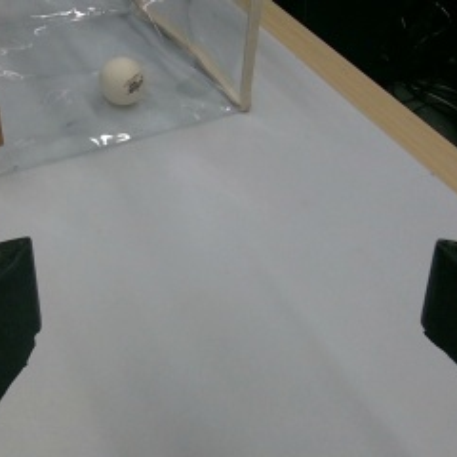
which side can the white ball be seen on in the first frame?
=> left
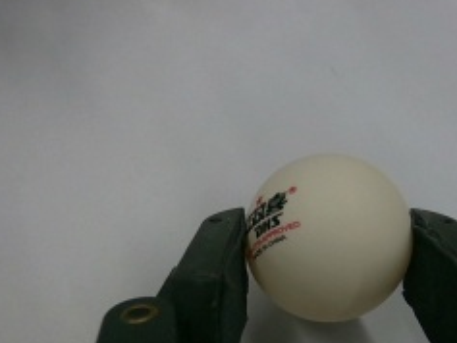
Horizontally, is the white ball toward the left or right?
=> right
